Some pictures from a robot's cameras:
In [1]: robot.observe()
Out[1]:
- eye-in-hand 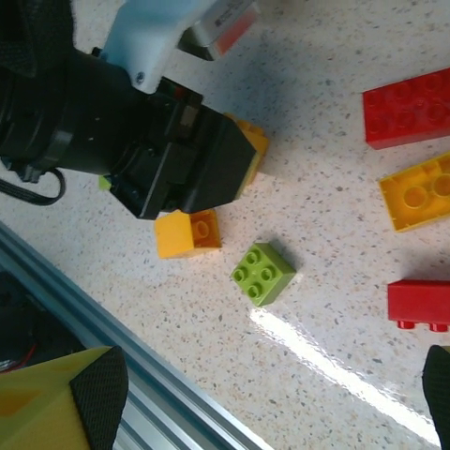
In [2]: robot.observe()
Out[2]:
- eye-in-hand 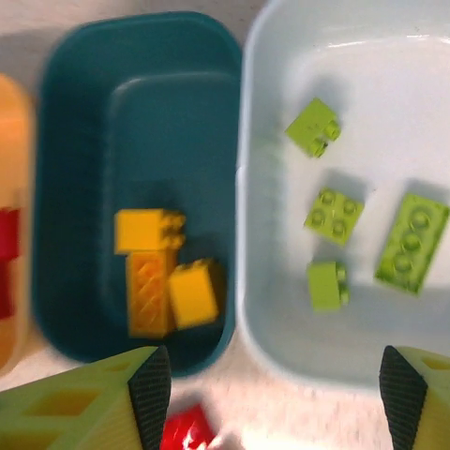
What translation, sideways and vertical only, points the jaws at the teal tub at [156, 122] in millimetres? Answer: Left by 100 mm, up by 15 mm.
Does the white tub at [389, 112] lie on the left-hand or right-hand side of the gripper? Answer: Right.
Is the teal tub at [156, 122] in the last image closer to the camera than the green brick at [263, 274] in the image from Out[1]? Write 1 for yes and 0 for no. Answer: 0
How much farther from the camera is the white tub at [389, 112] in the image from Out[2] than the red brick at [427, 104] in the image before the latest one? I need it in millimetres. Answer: 66 mm.
